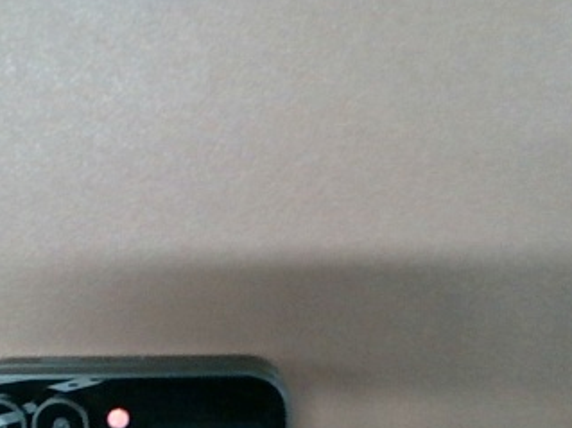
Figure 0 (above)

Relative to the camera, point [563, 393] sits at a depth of 16.5 centimetres.
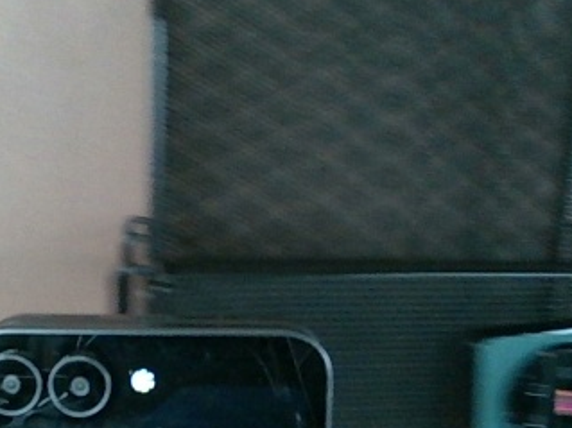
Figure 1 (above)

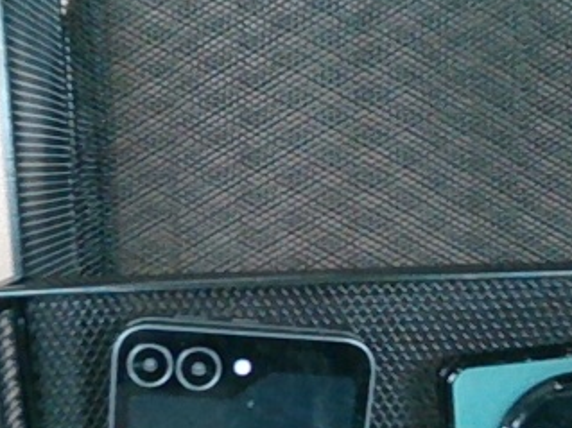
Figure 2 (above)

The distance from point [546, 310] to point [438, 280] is 3.8 centimetres.
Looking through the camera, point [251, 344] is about 18.9 centimetres away.
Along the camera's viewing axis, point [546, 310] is 20.8 centimetres out.
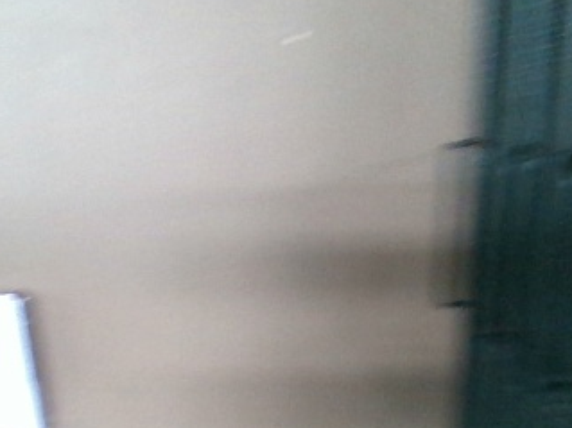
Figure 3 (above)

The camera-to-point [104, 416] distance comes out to 39.5 centimetres.
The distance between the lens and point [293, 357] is 40.0 centimetres.
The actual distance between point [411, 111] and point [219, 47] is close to 10.8 centimetres.
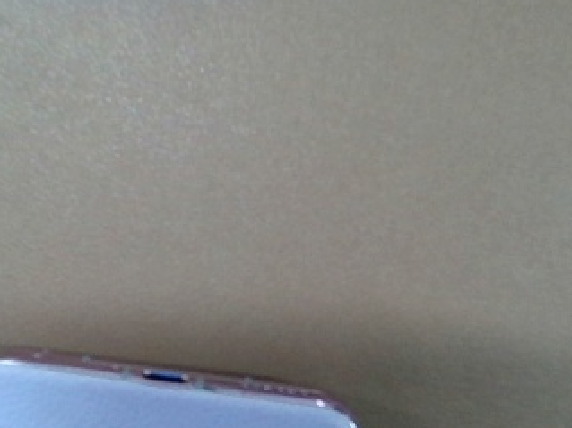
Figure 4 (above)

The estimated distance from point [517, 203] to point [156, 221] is 7.4 centimetres.
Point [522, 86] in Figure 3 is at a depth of 38.9 centimetres.
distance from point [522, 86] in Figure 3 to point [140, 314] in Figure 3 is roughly 24.0 centimetres
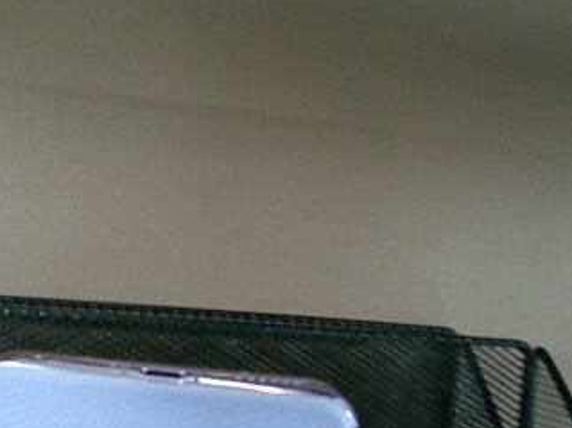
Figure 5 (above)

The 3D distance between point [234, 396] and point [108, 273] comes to 19.0 centimetres.
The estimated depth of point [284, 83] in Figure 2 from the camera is 32.4 centimetres.
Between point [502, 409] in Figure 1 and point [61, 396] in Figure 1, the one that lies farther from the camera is point [502, 409] in Figure 1.
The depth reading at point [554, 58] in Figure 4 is 15.1 centimetres.
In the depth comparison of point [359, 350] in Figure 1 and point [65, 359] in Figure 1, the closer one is point [65, 359] in Figure 1.
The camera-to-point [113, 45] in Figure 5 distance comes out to 31.5 centimetres.
